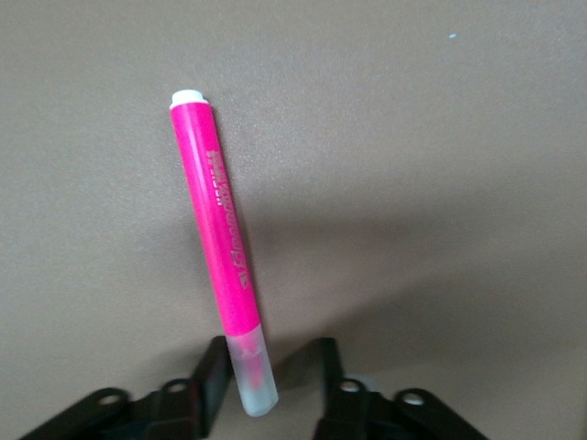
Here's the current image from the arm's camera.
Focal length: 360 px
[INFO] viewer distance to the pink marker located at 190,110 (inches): 5.0
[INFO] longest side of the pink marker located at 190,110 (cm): 12.9
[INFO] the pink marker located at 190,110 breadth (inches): 0.6
